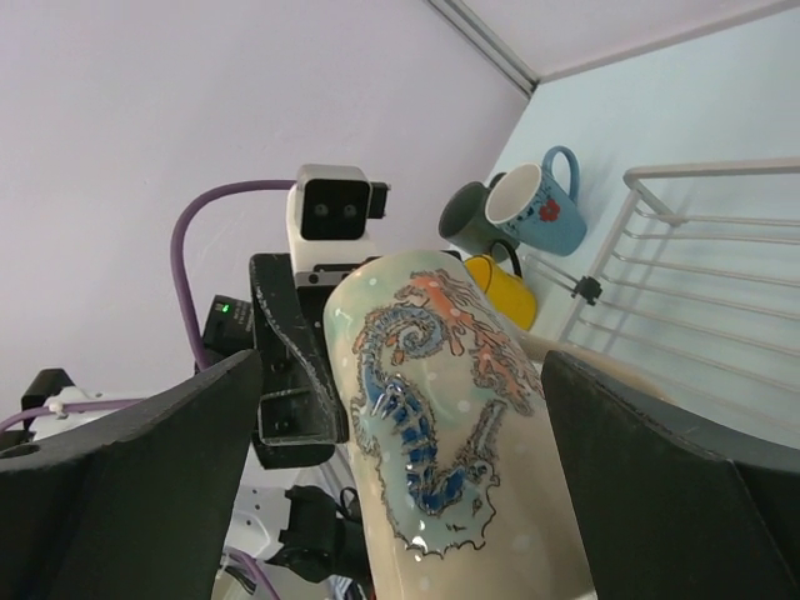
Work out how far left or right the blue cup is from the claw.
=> right 0.134 m
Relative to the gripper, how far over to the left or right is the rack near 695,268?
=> right 0.265 m
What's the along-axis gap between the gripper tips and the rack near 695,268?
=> 0.221 m
